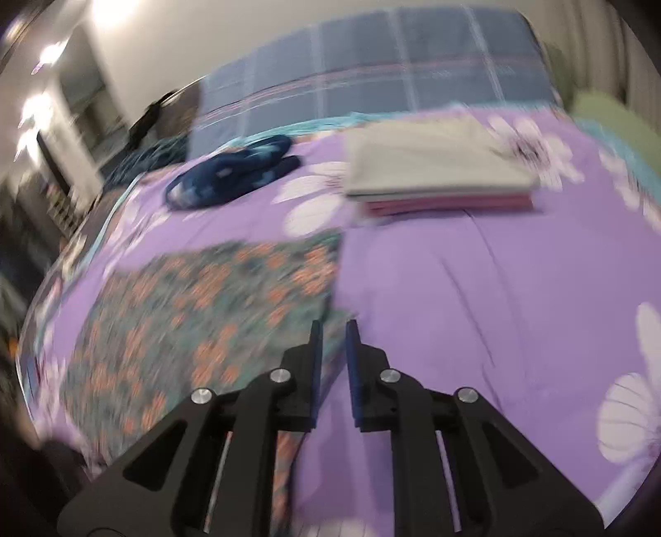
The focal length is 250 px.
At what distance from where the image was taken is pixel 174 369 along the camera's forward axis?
7.45 inches

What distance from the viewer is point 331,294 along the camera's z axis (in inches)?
7.62

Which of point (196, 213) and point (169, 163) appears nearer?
point (196, 213)

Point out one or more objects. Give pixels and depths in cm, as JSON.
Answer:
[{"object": "dark blue garment", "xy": [231, 174], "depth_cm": 37.7}]

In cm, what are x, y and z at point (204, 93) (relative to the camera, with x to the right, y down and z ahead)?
(-59.9, -80.1, 89.3)

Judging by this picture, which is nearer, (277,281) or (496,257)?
(496,257)

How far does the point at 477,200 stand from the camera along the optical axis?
0.716 ft

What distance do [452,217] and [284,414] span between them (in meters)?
0.22

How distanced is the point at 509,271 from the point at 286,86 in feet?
3.10

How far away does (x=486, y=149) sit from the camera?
0.25 metres

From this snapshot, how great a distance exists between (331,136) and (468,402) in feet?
2.19

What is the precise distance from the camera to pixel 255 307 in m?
0.21

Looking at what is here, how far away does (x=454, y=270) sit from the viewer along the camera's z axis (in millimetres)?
176

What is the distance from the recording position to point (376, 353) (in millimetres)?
95

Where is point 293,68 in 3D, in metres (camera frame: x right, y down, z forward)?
(-0.142, -0.736, 0.749)

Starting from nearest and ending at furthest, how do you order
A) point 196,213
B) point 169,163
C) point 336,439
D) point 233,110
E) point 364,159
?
point 336,439, point 364,159, point 196,213, point 233,110, point 169,163

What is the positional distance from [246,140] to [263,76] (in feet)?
1.02

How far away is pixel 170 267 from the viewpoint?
305mm
